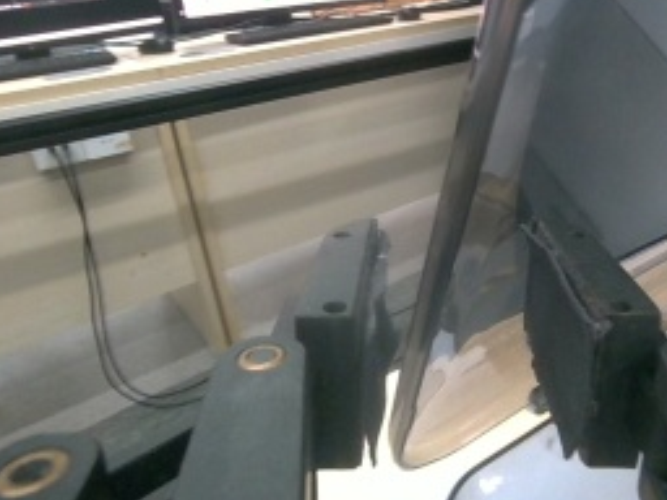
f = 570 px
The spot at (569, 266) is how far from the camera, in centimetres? 8.6
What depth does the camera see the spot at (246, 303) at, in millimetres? 1666
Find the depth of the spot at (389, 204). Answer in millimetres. 1588
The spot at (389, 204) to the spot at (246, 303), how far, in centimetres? 49.9
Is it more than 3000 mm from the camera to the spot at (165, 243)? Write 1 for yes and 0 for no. 0
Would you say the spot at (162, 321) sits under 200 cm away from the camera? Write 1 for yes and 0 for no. 1
